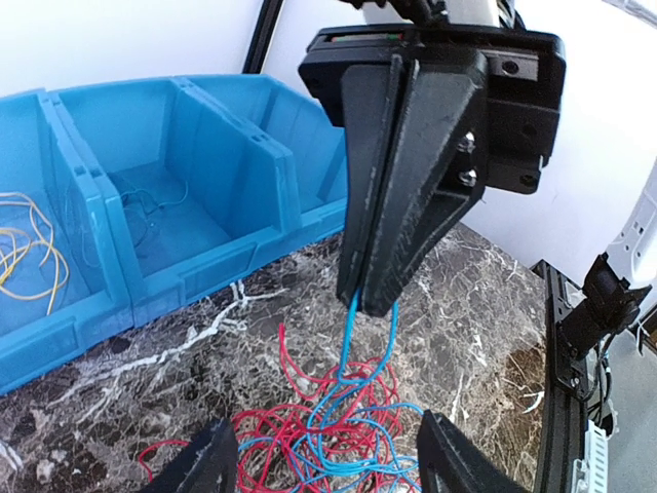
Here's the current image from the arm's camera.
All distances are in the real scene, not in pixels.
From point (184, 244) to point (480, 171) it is 28 cm.
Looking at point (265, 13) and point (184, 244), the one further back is point (265, 13).
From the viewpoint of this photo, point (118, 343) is 23 cm away.
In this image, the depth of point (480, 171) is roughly 13 cm.
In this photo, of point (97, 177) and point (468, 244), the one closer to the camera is point (97, 177).
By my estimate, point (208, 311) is 28 cm from the camera.
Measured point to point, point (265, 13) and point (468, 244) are 61 cm apart.
